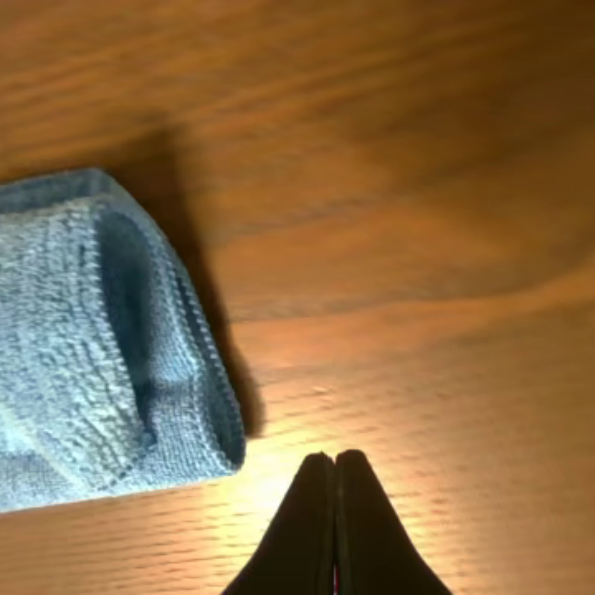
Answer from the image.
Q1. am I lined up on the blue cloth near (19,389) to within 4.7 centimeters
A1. Nope

